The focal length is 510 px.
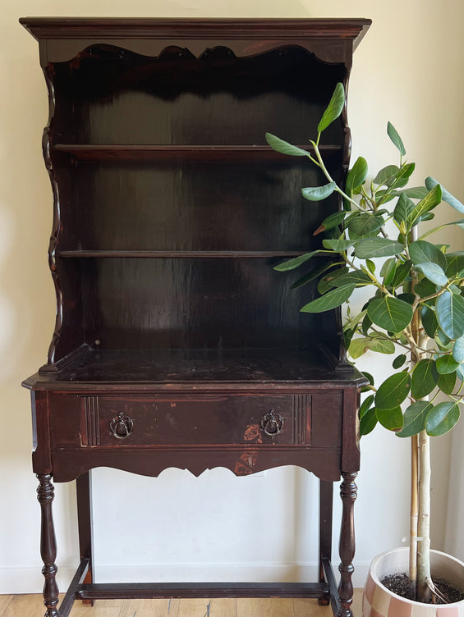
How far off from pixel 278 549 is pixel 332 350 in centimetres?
88

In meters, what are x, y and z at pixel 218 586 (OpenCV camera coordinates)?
(-0.05, 1.05, 1.87)

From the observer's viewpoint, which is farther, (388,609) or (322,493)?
(322,493)

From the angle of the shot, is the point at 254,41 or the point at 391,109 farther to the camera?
the point at 391,109

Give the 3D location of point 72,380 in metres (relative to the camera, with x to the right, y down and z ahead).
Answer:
(-0.47, 0.21, 1.51)

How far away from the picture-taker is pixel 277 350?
188 centimetres

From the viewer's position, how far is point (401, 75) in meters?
1.90

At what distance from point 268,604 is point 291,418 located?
0.93 metres

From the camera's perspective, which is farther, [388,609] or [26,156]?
[26,156]

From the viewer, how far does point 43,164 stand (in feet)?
6.21

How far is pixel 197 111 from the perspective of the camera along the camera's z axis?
1.89 m

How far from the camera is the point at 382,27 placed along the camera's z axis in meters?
1.88

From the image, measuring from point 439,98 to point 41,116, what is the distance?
1.45 metres

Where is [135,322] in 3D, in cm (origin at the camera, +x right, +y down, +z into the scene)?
(-37, 5, 194)

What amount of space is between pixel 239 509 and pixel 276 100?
1.57 m

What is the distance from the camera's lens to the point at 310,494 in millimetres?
2010

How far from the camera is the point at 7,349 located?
6.37 feet

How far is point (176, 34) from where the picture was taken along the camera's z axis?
5.21 ft

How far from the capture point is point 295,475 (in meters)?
2.00

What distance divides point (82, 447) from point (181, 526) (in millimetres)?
708

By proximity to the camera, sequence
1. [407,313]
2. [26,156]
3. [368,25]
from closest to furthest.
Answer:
[407,313], [368,25], [26,156]

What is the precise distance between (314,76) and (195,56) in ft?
1.62

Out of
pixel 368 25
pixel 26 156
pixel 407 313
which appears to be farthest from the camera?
pixel 26 156
